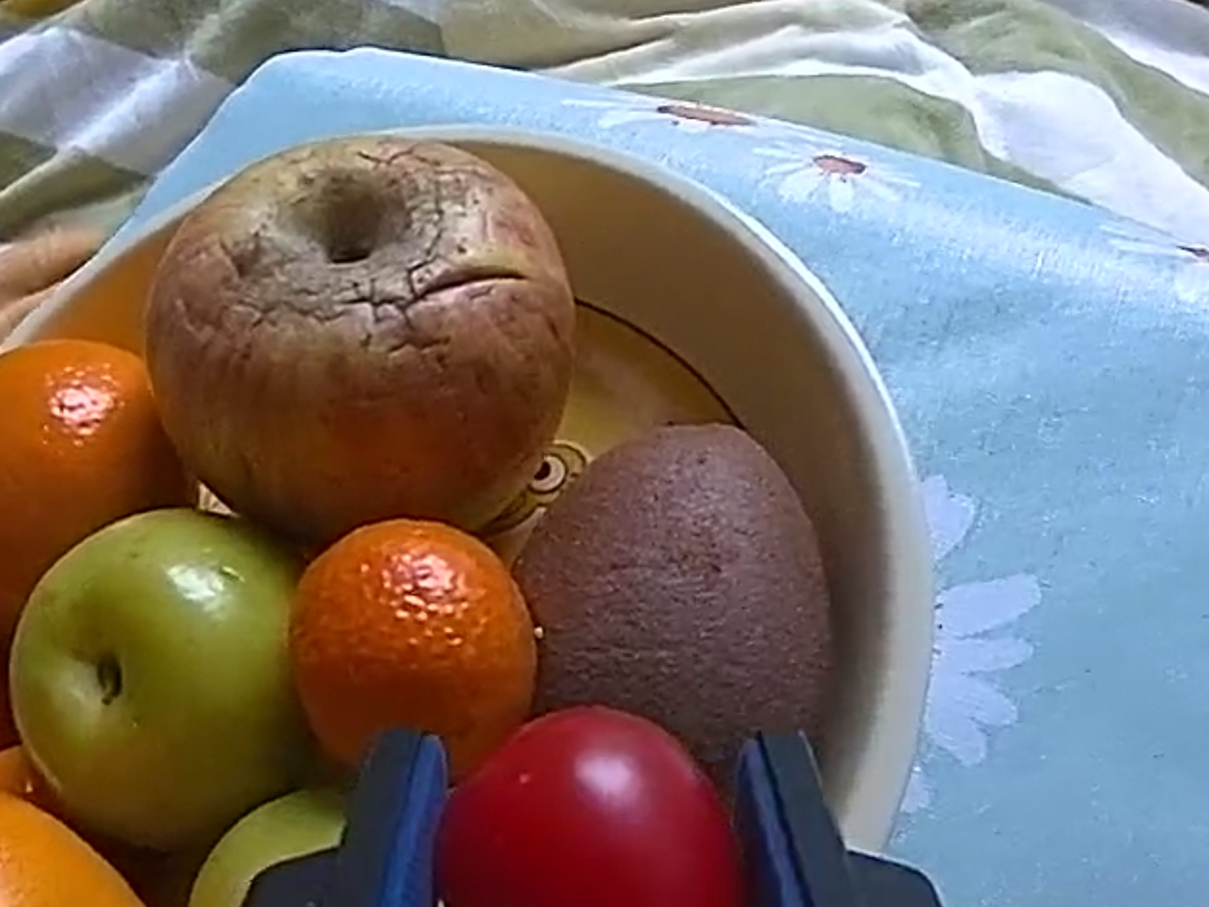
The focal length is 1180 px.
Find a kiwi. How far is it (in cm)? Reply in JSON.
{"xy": [677, 596], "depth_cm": 15.6}
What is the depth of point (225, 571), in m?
0.162
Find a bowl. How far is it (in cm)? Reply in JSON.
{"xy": [698, 318], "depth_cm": 20.5}
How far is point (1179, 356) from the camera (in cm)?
20.0
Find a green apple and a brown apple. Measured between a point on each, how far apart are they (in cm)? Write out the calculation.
Green apple: at (154, 700), depth ≈ 15.4 cm
Brown apple: at (358, 310), depth ≈ 16.4 cm
Gap across the image ≈ 6.1 cm
Depth gap = 16.4 − 15.4 = 1.0 cm
Distance = √(gap across the image² + depth gap²) = √(6.1² + 1.0²) = 6.2 cm
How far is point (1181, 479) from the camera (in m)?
0.188
